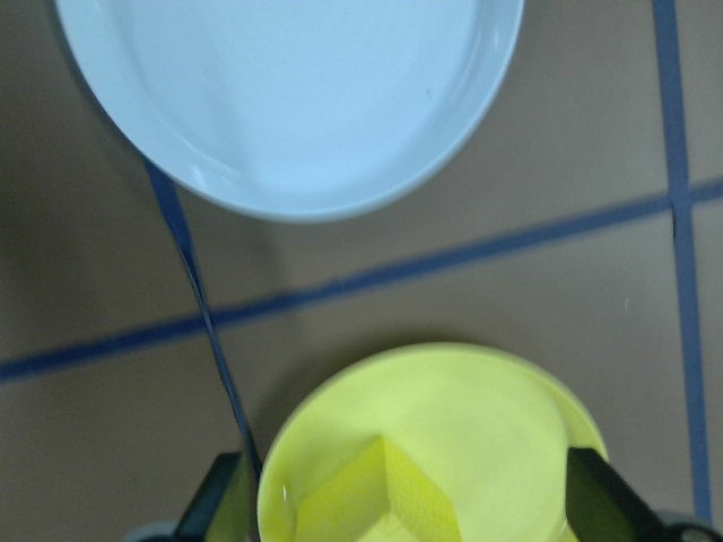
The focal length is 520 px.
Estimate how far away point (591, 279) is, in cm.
26.3
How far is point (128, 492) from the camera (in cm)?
28.9
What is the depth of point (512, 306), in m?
0.27
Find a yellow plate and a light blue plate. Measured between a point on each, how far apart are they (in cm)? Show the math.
Yellow plate: pixel (452, 385), depth ≈ 27.3 cm
Light blue plate: pixel (295, 92), depth ≈ 23.5 cm
Difference in the image plane ≈ 16.0 cm
Depth difference = 27.3 − 23.5 = 3.8 cm
Total distance = √(difference in the image plane² + depth difference²) = √(16.0² + 3.8²) = 16.4 cm
